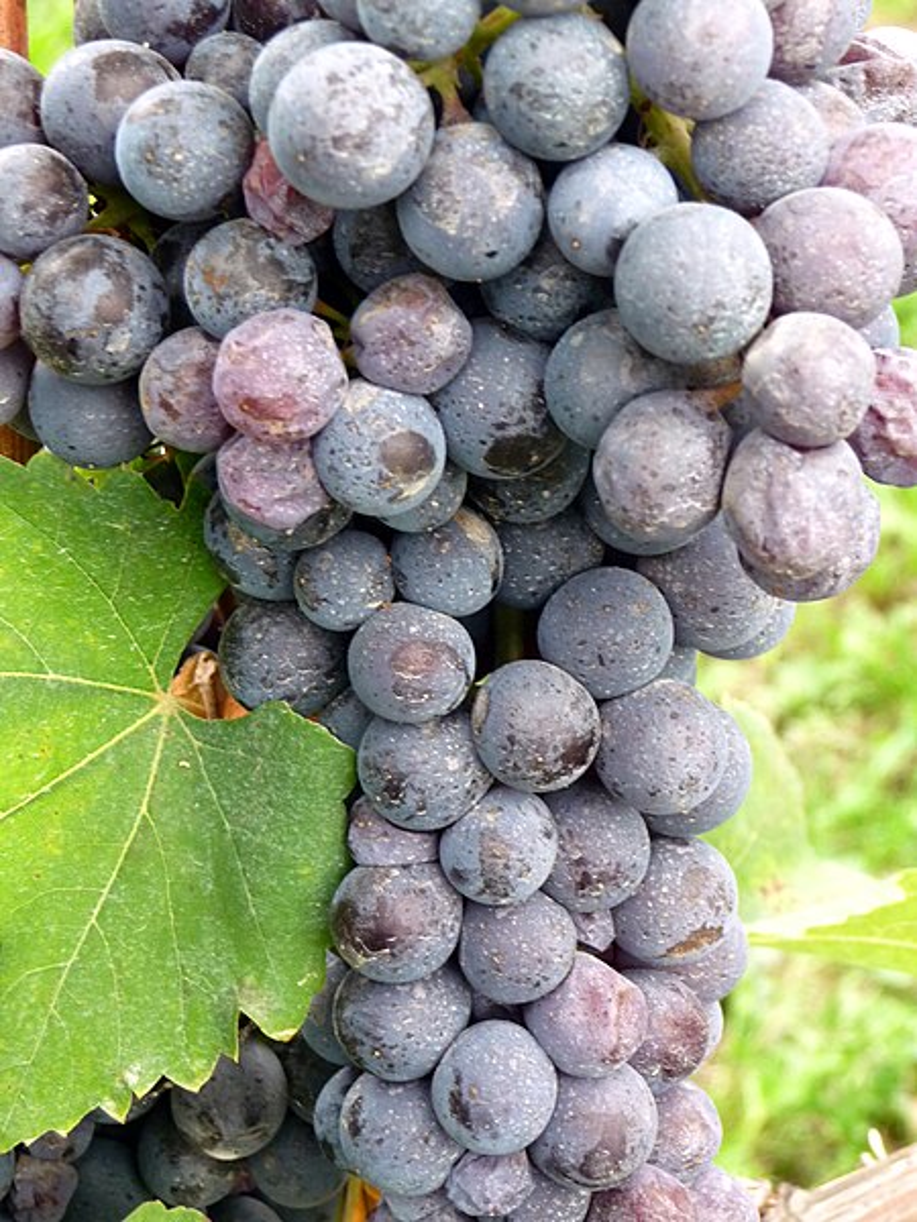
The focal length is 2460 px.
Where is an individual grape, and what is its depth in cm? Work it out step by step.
Location: (351, 125)
Edges: (306, 56), (396, 196)
Apparent size = √((396 − 306)² + (196 − 56)²) = 166 px
True size ≈ 1.5 cm
Depth = focal length × true size / apparent size = 2460 × 1.5 / 166 = 22.2 cm
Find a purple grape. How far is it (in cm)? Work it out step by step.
Location: (832, 253)
Edges: (767, 208), (893, 296)
Apparent size = √((893 − 767)² + (296 − 208)²) = 154 px
True size ≈ 1.5 cm
Depth = focal length × true size / apparent size = 2460 × 1.5 / 154 = 24.0 cm
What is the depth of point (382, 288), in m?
0.248
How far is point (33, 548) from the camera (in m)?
0.287
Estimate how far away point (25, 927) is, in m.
0.282
